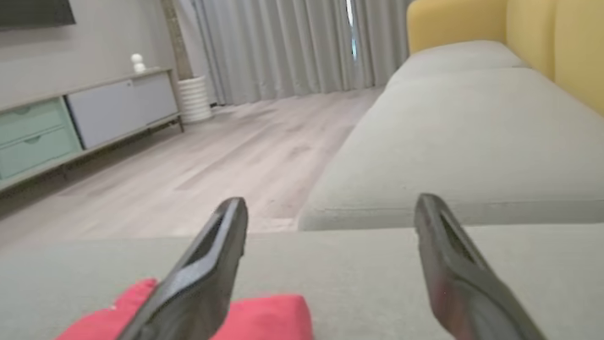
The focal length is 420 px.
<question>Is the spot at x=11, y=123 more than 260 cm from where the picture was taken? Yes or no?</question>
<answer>No.</answer>
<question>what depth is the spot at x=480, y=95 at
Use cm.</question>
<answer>The spot at x=480, y=95 sits about 101.9 cm away.</answer>
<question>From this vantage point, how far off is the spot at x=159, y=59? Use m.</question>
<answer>The spot at x=159, y=59 sits about 3.544 m away.</answer>
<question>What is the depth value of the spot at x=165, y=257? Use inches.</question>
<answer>It's 18.8 in away.</answer>
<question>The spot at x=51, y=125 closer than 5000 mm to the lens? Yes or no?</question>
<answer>Yes.</answer>
